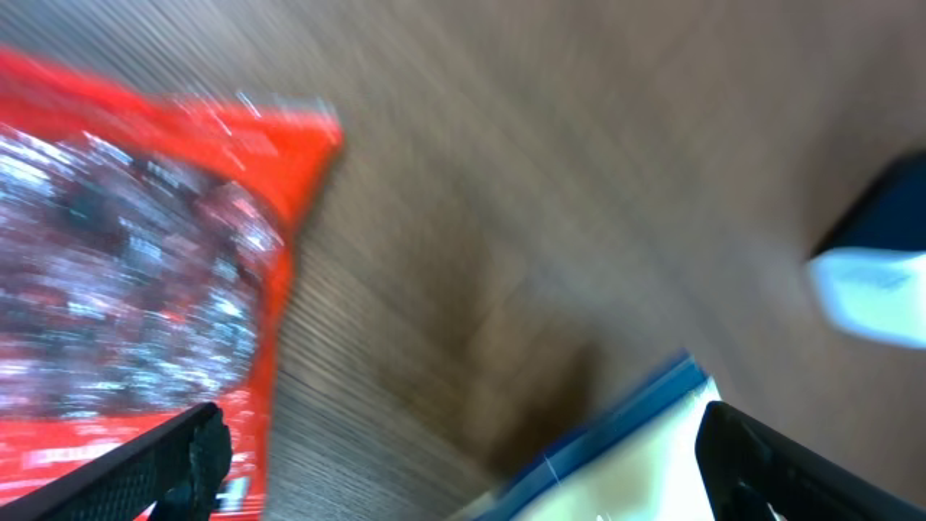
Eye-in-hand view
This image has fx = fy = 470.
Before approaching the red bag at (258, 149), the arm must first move 6 cm to the left and 4 cm up.
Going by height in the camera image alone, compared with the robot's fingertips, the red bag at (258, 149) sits higher.
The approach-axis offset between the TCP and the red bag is 6 cm.
